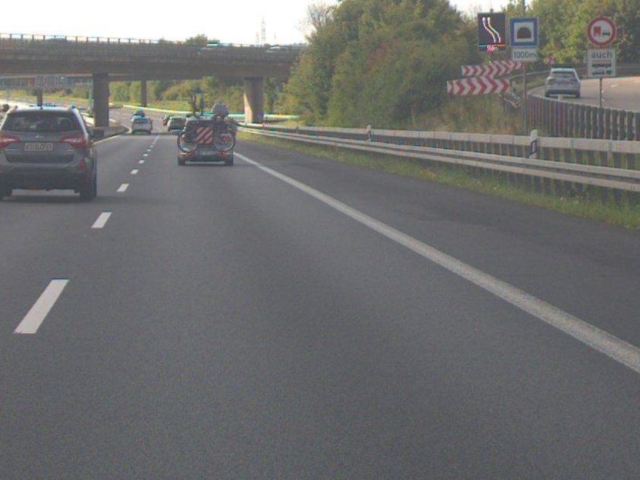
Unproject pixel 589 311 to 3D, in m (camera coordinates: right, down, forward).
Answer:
(2.11, 0.55, 20.77)

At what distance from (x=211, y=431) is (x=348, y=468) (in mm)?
1491

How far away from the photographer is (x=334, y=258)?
2795 centimetres

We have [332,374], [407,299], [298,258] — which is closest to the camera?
[332,374]

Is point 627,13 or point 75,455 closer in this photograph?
point 75,455

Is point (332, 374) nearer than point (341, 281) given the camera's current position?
Yes

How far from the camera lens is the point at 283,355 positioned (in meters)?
16.7

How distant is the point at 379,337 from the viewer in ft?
59.5

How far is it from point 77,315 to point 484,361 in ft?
14.6

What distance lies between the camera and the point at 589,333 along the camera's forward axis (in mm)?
18785

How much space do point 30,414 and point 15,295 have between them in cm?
884

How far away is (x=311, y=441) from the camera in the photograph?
493 inches

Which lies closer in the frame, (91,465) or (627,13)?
(91,465)

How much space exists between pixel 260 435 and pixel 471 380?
2.93m

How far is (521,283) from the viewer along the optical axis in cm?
2399

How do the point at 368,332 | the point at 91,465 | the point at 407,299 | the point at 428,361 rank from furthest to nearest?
the point at 407,299 > the point at 368,332 > the point at 428,361 > the point at 91,465

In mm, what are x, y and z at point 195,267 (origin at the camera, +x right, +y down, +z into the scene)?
(-1239, 272, 26126)

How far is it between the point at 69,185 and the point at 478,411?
32544 mm

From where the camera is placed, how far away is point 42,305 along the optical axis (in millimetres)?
20934

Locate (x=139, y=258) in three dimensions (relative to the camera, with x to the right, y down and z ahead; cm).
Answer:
(-190, 20, 2781)

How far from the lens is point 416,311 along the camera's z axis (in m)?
20.6

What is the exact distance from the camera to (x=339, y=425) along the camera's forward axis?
1307 centimetres

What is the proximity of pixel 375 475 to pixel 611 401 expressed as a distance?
3.27 meters
